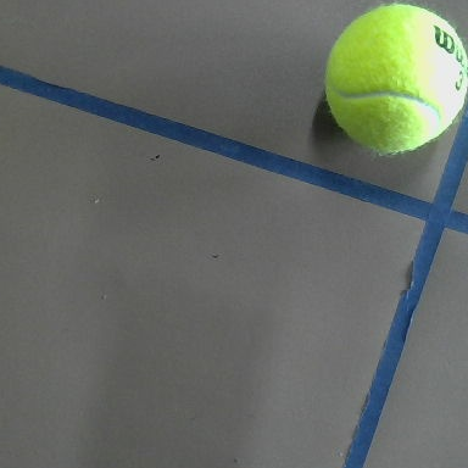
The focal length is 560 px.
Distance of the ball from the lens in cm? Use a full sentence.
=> In camera coordinates, the ball has a depth of 24.8 centimeters.
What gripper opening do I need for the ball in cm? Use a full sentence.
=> Measured across, the ball comes to 6.6 centimeters.
